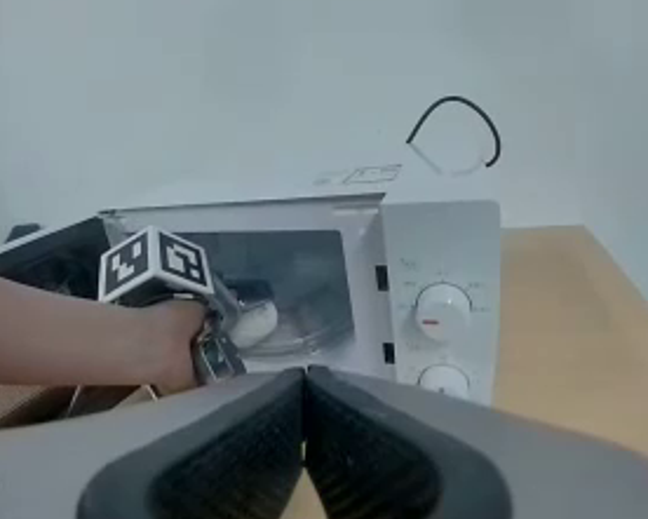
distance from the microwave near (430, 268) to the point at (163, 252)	0.23 metres
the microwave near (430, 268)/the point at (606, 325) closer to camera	the microwave near (430, 268)
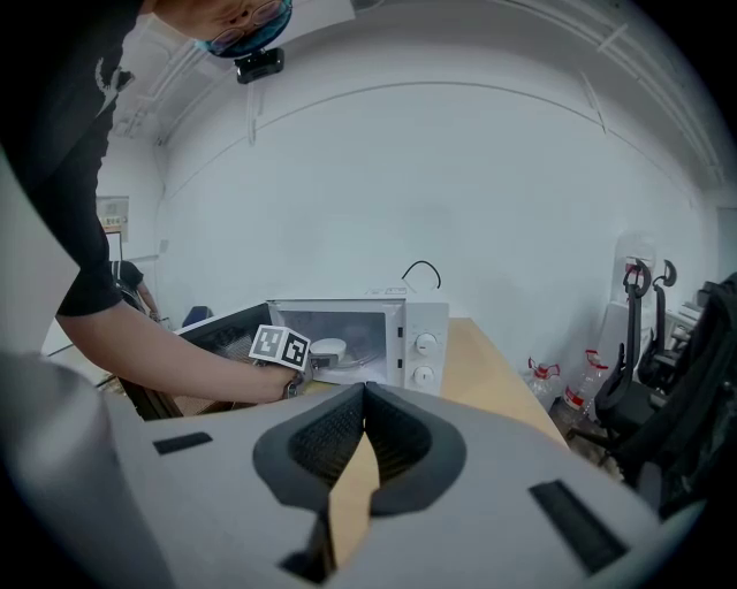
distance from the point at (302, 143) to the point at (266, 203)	0.41 metres
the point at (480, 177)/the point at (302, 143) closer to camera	the point at (480, 177)
